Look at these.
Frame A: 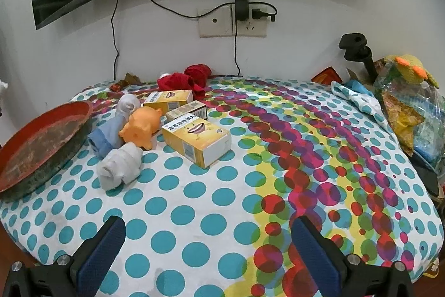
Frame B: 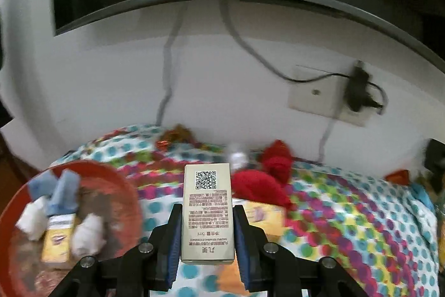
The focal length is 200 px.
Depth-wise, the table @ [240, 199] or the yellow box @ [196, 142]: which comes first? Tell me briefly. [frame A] The table, I think.
